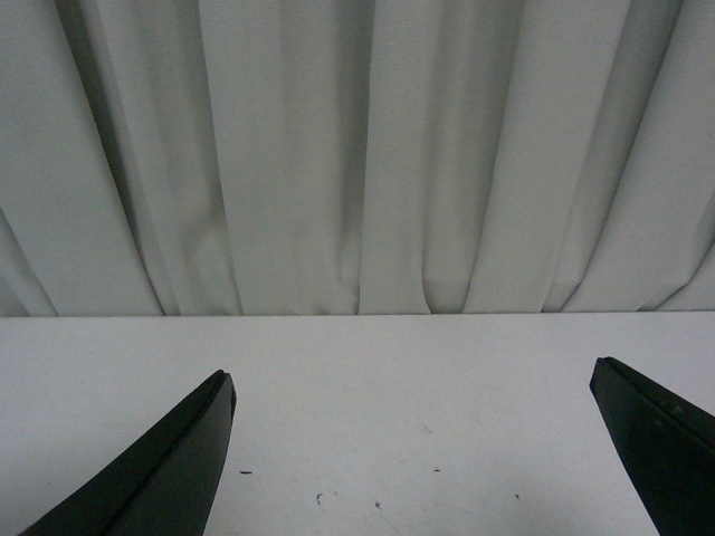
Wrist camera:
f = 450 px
The segment joining the surface at (641, 287) and the bare white table near (369, 381) has a length of 35 centimetres.
The 3D distance between the surface at (196, 504) and the surface at (111, 96) comes to 44 centimetres.
In the depth comparison of the surface at (641, 287) and the surface at (111, 96), the closer one is the surface at (111, 96).
The depth of the bare white table near (369, 381) is 46 centimetres.
As far as I can tell, the surface at (196, 504) is 8 centimetres from the camera.
Looking at the surface at (648, 70) and the surface at (393, 269), the one further back is the surface at (393, 269).
